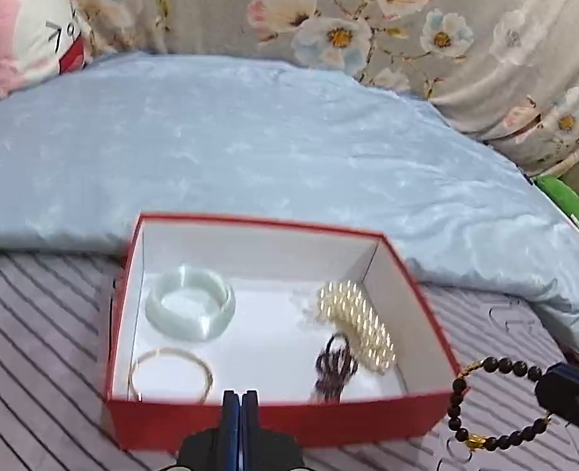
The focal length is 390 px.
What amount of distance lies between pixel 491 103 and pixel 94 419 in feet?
4.21

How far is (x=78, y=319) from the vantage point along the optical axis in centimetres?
27.0

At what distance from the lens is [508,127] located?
3.580 ft

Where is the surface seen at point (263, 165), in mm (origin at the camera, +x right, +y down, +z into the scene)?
(-33, -92, 503)

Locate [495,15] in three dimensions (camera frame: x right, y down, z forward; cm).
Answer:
(63.8, -68.9, 91.4)

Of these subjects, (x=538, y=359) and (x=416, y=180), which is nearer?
(x=538, y=359)

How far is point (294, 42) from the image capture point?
99.6 cm

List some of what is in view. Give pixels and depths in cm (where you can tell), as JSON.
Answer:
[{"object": "thin gold bangle", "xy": [171, 372]}, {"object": "light blue quilt", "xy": [240, 145], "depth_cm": 54.8}, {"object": "pale jade bangle", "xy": [190, 301]}, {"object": "pearl strand", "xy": [358, 326]}, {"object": "red box", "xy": [271, 426]}, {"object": "dark bead bracelet", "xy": [483, 404]}]

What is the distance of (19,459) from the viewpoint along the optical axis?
0.17 meters

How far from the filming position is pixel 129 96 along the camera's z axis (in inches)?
25.51

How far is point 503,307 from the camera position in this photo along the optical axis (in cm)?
44.4

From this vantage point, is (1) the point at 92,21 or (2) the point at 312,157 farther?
(1) the point at 92,21

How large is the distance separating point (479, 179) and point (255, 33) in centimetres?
67.9

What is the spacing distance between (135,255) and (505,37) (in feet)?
4.01

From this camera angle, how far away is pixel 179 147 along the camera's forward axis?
1.622 ft

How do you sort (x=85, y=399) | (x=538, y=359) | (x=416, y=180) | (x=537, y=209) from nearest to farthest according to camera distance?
(x=85, y=399)
(x=538, y=359)
(x=416, y=180)
(x=537, y=209)

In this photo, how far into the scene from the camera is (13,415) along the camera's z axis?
0.19 meters

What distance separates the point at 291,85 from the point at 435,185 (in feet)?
1.62
